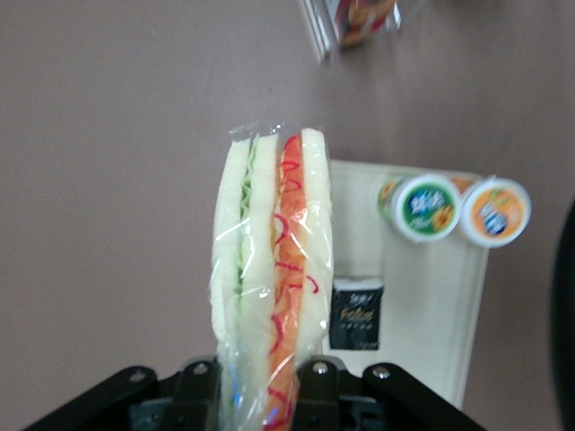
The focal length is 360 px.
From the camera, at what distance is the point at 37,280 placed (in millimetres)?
400

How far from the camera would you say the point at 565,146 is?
35.8cm

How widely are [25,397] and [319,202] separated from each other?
47.6 centimetres

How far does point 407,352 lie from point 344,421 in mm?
354

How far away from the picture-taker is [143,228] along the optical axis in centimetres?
38.7

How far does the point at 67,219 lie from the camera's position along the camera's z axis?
1.276ft

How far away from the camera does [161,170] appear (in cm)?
37.8

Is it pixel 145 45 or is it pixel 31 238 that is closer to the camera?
pixel 145 45

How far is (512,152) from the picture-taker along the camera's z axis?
36.0 cm

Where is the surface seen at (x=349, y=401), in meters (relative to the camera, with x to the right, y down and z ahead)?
(0.015, 0.045, 0.085)

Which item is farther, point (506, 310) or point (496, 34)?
point (506, 310)

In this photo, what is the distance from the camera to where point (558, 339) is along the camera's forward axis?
0.165 meters

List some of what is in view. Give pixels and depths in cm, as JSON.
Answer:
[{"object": "tray", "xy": [427, 318], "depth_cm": 38.6}, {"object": "sandwich", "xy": [270, 270], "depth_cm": 13.6}]

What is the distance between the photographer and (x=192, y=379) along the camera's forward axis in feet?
0.342

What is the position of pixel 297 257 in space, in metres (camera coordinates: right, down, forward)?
(0.004, 0.017, 0.138)

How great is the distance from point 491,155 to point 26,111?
1.609 feet

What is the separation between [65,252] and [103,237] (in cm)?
4.8
